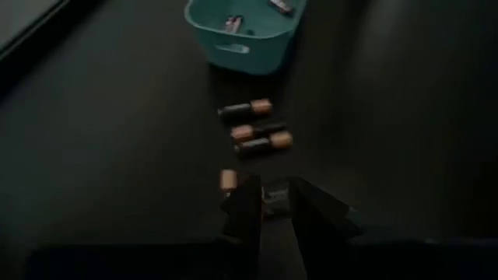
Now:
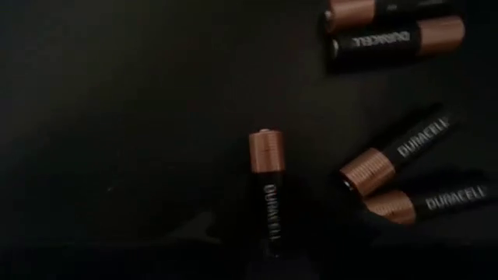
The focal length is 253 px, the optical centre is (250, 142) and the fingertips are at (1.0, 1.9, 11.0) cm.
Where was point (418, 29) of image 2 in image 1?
[270, 137]
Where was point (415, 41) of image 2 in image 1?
[271, 142]
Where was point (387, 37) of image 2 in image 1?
[258, 142]
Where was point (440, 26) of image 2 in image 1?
[279, 135]
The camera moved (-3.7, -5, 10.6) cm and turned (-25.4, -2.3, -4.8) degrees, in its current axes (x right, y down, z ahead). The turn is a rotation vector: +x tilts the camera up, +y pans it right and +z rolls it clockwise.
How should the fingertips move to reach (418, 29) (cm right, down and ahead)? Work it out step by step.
Match in image 1: (270, 137)
Lens distortion: small
With the camera's turn undone = (270, 137) rotated by (25.4, 2.3, 4.8) degrees = (289, 18)
Parallax in x = 289 - 418 = -129 px
Pixels from centre = 289 - 250 = 39 px
Depth = (focal length * move right - pixels from centre * move ahead) / parallax = (253 * (-3.7) - 39 * 10.6) / (-129) = (-936.1 - 413.4) / (-129) = -1349.5 / (-129) = 10.5 cm
Right of the camera = (x - centre x) * depth / focal length = (418 - 250) * 10.5 / 253 = 7.0 cm
Down from the camera = (y - centre y) * depth / focal length = (29 - 142) * 10.5 / 253 = -4.7 cm
Offset = (right, down, depth) - fingertips = (7.0, -4.7, 10.5) - (1.0, 1.9, 11.0) = (6.0, -6.6, -0.5) cm
Would the fingertips close on that exact spot? no
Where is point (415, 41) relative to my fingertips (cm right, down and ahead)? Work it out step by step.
Match in image 1: (271, 142)
Lens distortion: small
With the camera's turn undone = (271, 142) rotated by (25.4, 2.3, 4.8) degrees = (289, 24)
Parallax in x = 289 - 415 = -126 px
Pixels from centre = 289 - 250 = 39 px
Depth = (focal length * move right - pixels from centre * move ahead) / parallax = (253 * (-3.7) - 39 * 10.6) / (-126) = (-936.1 - 413.4) / (-126) = -1349.5 / (-126) = 10.7 cm
Right of the camera = (x - centre x) * depth / focal length = (415 - 250) * 10.7 / 253 = 7.0 cm
Down from the camera = (y - centre y) * depth / focal length = (41 - 142) * 10.7 / 253 = -4.3 cm
Offset = (right, down, depth) - fingertips = (7.0, -4.3, 10.7) - (1.0, 1.9, 11.0) = (6.0, -6.2, -0.3) cm
Would the fingertips close on that exact spot? no
